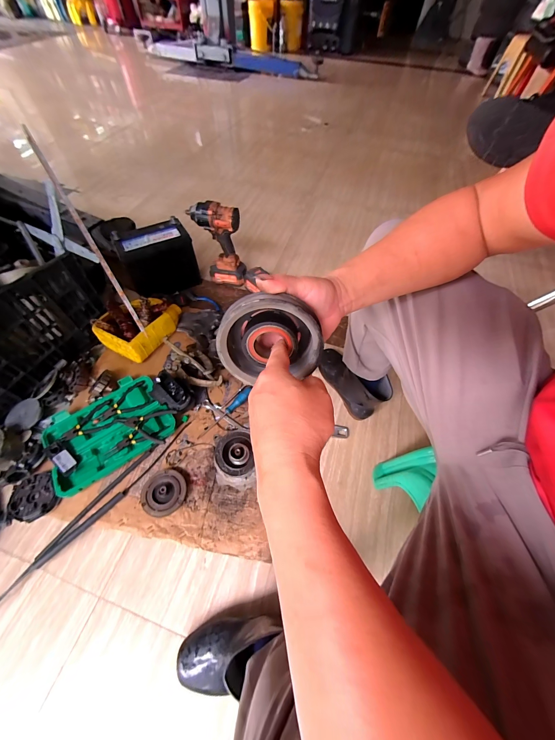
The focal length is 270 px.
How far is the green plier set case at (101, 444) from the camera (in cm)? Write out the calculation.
Edges: (52, 481), (173, 411)
Real span ≈ 36.8 cm
Span in pixels = sqrt((173 - 52)^2 + (481 - 411)^2) = 140 px
Depth = focal length * real span / span in pixels = 270 * 36.8 / 140 = 71.0 cm
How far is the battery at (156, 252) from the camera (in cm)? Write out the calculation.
Edges: (119, 260), (191, 239)
Real span ≈ 27.2 cm
Span in pixels = sqrt((191 - 119)^2 + (260 - 239)^2) = 75 px
Depth = focal length * real span / span in pixels = 270 * 27.2 / 75 = 97.9 cm
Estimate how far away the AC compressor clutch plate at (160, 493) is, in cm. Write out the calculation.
Edges: (164, 469), (163, 517)
Real span ≈ 11.2 cm
Span in pixels = sqrt((164 - 163)^2 + (517 - 469)^2) = 48 px
Depth = focal length * real span / span in pixels = 270 * 11.2 / 48 = 63.0 cm
